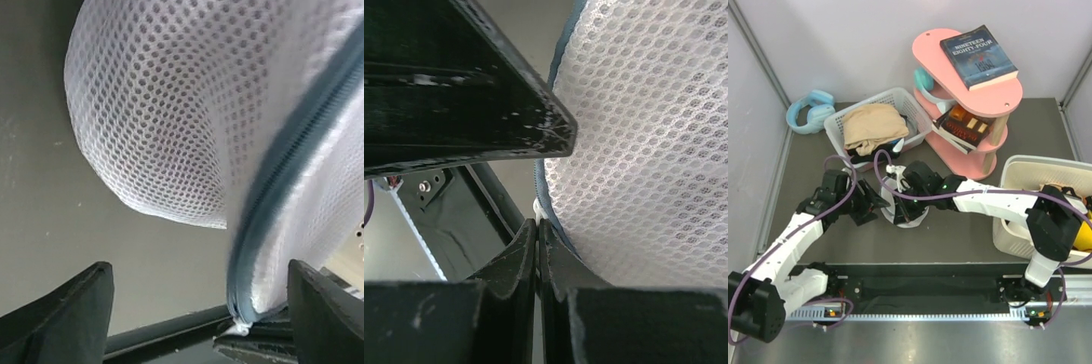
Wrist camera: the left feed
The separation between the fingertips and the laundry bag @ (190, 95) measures 60 millimeters.
